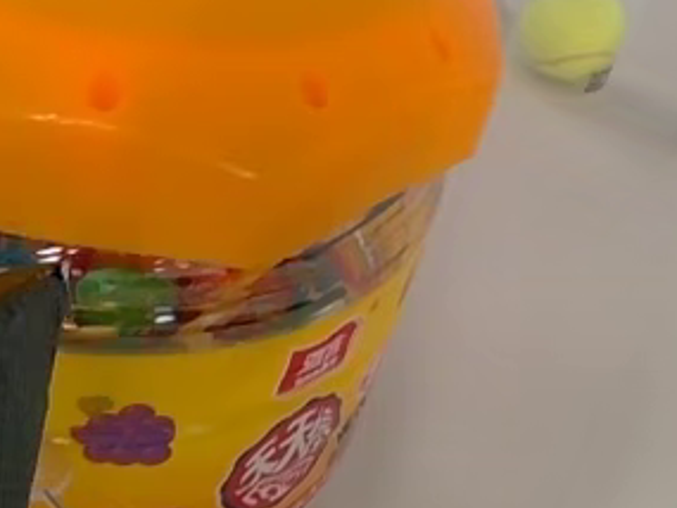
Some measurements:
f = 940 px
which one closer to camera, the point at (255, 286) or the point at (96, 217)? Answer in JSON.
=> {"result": "point at (96, 217)"}
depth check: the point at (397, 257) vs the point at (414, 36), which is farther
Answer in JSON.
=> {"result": "point at (397, 257)"}
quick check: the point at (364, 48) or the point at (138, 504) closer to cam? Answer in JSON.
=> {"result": "point at (364, 48)"}
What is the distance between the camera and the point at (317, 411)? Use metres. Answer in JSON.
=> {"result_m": 0.181}
